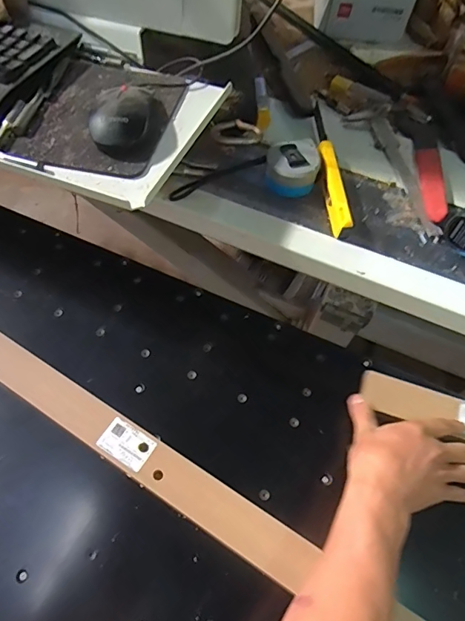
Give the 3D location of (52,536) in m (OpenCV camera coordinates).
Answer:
(-0.197, 0.248, 0.448)

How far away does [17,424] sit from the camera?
506 mm

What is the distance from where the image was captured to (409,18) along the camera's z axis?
740 mm

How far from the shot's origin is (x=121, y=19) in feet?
1.740

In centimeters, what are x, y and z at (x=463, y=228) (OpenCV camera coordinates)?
(24.8, -8.6, 51.5)

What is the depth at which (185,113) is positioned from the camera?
49.1 centimetres

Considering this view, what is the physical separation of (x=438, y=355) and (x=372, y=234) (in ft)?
1.721

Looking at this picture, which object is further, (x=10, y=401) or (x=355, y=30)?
(x=355, y=30)

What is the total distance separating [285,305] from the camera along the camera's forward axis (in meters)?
1.141

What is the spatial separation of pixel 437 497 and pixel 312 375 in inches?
7.51

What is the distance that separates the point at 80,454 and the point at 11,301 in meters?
0.252

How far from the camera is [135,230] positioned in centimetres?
113.6

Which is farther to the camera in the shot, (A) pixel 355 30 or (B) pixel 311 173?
(A) pixel 355 30

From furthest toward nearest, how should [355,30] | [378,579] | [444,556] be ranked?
[355,30], [444,556], [378,579]

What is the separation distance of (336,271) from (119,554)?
1.273 feet

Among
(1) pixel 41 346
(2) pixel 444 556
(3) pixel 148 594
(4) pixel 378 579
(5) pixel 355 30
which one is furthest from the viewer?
(5) pixel 355 30

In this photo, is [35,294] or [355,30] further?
[355,30]

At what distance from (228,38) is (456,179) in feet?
1.070

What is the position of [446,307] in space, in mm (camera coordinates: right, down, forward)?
(225, -1, 497)

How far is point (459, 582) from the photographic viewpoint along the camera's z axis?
0.466m

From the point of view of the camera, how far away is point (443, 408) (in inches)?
21.75

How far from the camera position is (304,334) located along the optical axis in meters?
0.619

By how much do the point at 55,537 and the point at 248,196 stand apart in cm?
45.7
